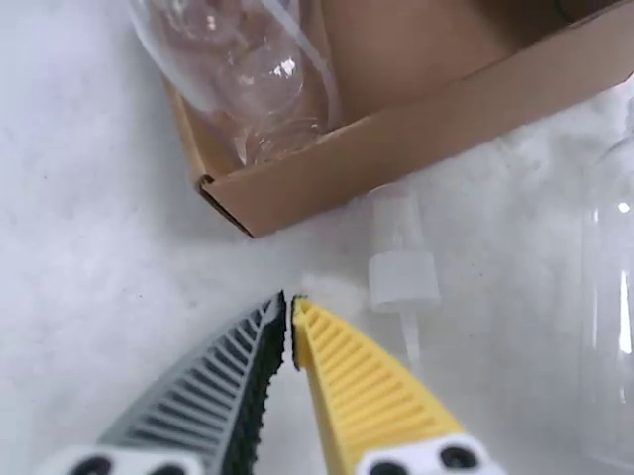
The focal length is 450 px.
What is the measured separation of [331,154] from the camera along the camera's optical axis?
14.4cm

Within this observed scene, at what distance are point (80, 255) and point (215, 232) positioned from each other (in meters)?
0.06

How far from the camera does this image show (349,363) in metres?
0.10

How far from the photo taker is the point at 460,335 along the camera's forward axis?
157mm

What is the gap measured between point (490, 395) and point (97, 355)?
14.8cm

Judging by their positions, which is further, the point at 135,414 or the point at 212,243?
the point at 212,243

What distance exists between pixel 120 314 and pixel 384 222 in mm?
113

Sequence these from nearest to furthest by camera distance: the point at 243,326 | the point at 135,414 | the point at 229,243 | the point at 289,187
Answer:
the point at 135,414 → the point at 243,326 → the point at 289,187 → the point at 229,243

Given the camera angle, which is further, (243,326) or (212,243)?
(212,243)

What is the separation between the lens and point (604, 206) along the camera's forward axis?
16.4 centimetres

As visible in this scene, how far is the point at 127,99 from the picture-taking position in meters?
0.23

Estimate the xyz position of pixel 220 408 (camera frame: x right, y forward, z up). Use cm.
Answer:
(-1.9, 8.9, -3.4)

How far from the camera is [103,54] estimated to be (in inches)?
9.50

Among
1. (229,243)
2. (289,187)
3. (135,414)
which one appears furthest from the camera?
(229,243)

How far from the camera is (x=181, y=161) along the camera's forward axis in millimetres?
205

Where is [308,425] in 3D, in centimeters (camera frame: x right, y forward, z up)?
(-0.3, 15.5, -6.5)

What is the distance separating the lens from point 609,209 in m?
0.16

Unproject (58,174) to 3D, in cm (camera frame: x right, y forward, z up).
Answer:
(-12.4, 21.6, 3.0)

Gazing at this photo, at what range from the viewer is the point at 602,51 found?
149 mm

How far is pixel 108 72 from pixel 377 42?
0.460 ft

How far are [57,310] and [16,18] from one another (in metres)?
0.20

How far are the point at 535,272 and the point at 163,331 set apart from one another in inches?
5.56
